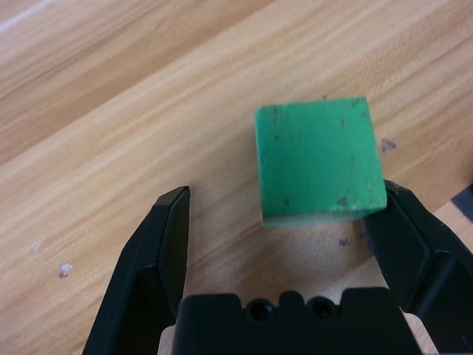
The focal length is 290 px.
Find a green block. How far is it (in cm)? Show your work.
Pixel: (321, 174)
Edge pixels: (259, 166), (377, 156)
Size in the image = sqrt((377 - 259)^2 + (166 - 156)^2) = 118 px
Actual size ≈ 3.9 cm
Depth = focal length * actual size / size in the image = 290 * 3.9 / 118 = 9.6 cm
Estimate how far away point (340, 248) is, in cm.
12.6
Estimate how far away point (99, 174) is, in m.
0.144
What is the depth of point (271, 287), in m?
0.123
